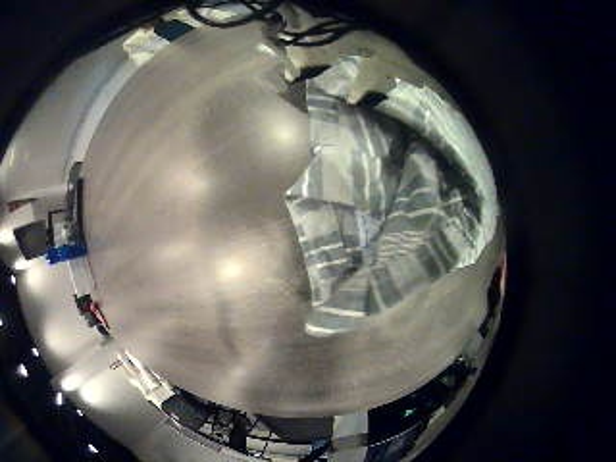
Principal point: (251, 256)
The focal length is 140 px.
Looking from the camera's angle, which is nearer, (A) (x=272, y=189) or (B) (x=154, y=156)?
(A) (x=272, y=189)

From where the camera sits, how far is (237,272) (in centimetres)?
14.6

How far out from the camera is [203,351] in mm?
204

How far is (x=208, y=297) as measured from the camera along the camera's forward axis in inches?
6.62

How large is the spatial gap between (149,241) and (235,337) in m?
0.186

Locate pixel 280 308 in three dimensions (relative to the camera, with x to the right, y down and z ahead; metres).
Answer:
(0.029, 0.053, 0.138)

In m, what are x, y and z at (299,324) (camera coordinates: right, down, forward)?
(0.049, 0.070, 0.135)

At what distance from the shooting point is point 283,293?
0.438 feet

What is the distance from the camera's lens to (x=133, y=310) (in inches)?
10.91

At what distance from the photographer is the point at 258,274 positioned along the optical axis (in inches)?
5.43

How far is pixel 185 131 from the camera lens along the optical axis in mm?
131

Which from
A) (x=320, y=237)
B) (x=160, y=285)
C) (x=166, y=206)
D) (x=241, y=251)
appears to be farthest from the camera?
(x=160, y=285)

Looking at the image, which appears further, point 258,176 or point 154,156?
point 154,156

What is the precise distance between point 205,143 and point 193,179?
4.3 cm

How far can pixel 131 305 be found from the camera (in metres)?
0.274

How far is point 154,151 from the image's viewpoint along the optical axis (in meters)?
0.153

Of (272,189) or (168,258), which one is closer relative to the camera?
(272,189)

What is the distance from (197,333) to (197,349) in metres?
0.042

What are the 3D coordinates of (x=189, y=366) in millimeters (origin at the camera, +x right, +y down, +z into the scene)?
(-129, 233, 241)

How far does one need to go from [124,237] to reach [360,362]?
0.424 metres

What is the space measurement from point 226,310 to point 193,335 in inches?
3.75

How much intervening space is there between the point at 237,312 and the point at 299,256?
9.3 centimetres

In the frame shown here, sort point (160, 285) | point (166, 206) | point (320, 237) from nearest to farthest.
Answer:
point (320, 237) < point (166, 206) < point (160, 285)
